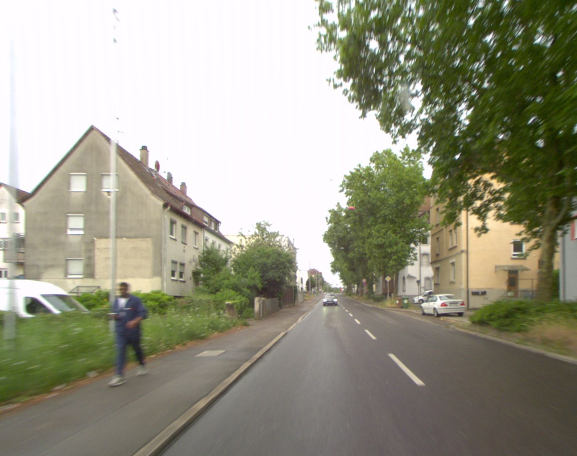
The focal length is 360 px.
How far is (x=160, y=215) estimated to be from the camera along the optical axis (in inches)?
982

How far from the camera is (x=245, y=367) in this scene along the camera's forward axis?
7.75 metres

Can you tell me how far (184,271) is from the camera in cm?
2798

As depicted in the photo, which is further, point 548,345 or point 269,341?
point 269,341

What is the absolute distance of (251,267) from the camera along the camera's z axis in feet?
85.4

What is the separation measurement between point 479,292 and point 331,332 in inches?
828

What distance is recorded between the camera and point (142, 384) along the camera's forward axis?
6.41 metres

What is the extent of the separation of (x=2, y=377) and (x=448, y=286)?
114 feet

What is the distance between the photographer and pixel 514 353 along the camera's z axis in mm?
8067

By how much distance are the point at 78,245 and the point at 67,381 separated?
21474mm

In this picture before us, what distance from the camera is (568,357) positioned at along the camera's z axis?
667 cm

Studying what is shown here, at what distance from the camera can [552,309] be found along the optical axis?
8.55 meters

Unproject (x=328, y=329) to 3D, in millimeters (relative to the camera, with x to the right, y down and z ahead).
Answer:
(1878, 4581, 15713)

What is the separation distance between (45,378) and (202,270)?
2142cm

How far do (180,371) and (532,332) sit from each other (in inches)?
356

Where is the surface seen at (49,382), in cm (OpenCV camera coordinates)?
(-366, 241, 568)

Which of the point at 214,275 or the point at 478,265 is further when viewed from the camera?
the point at 478,265

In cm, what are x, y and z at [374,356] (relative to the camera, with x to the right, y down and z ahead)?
(225, 330, 871)

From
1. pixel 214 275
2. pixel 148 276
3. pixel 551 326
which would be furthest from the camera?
pixel 214 275

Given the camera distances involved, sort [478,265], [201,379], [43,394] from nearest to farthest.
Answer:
[43,394] → [201,379] → [478,265]

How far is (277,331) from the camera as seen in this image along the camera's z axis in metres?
15.1

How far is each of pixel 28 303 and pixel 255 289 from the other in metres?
12.8

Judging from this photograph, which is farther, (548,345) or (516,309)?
(516,309)
